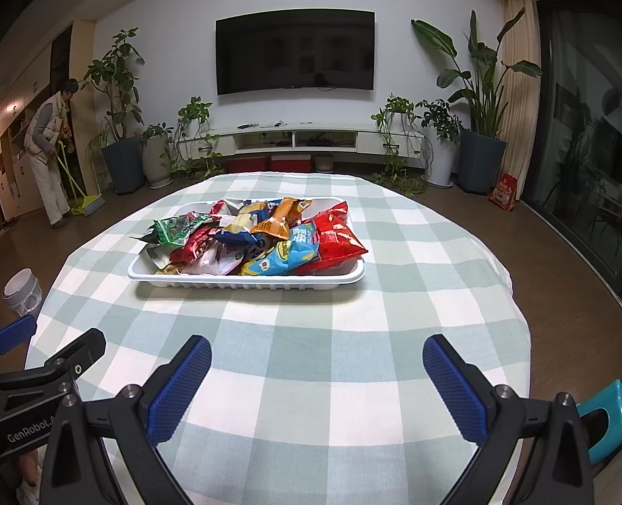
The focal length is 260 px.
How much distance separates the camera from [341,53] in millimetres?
1695

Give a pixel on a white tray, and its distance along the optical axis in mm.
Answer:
[249,280], 246 mm

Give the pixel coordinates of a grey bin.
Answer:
(21, 291)

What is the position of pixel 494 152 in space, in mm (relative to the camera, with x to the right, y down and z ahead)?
(1545, -873, 1648)

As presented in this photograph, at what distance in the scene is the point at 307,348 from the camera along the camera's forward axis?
0.211 metres

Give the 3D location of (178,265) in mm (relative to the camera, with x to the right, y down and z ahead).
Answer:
(-151, 14, 267)

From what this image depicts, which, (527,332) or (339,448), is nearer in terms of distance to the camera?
(339,448)

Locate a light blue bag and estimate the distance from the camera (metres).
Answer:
(290,252), 0.258 metres

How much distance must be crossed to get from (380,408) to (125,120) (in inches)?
115.61

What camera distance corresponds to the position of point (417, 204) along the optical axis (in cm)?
45.7

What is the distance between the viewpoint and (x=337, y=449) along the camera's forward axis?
0.137m

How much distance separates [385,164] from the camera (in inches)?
81.90

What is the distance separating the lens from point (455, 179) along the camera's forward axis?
6.787 ft

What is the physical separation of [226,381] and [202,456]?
0.224 ft

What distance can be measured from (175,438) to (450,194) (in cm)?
225.0

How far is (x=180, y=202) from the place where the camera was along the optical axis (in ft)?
1.587

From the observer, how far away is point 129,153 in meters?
1.860

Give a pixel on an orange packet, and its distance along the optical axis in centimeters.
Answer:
(279, 217), 28.3 centimeters

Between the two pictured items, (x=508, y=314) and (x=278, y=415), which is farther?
(x=508, y=314)

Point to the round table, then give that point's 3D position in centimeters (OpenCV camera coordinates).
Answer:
(420, 273), at (13.2, 2.5, 29.1)

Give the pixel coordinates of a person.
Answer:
(47, 152)

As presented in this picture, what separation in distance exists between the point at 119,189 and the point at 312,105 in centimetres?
207.1

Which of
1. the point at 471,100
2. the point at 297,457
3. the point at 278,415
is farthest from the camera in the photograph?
the point at 471,100
